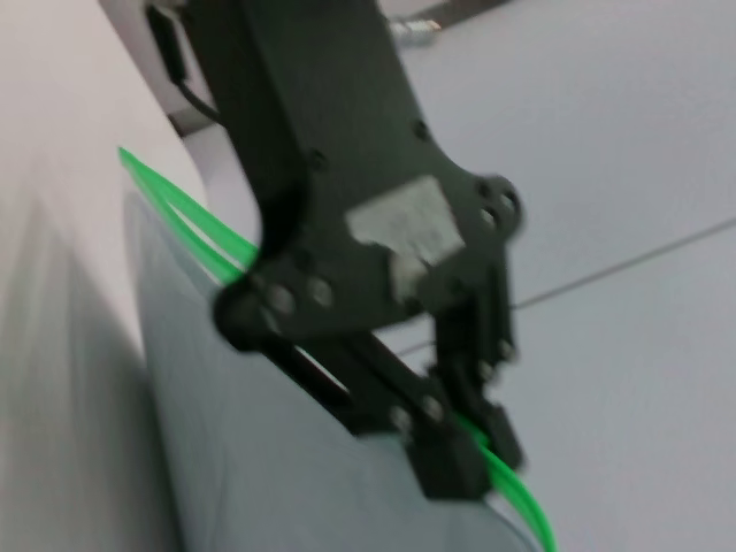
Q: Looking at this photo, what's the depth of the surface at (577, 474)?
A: 46.5 centimeters
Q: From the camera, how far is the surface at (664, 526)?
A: 43.1 centimeters
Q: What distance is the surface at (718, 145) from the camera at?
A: 63.6 centimeters
